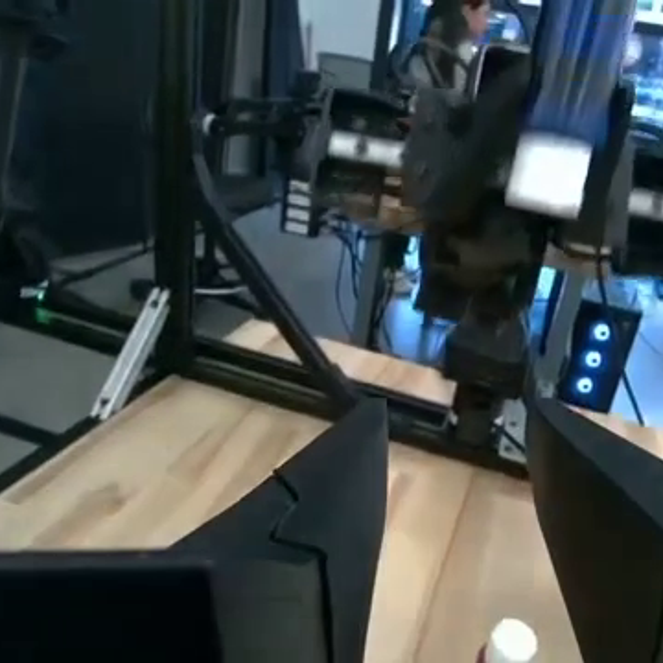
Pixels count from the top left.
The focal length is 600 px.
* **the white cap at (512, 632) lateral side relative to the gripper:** Right.
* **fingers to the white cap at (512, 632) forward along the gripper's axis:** 16.3 centimetres.
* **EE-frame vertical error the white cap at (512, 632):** 22.9 centimetres down.
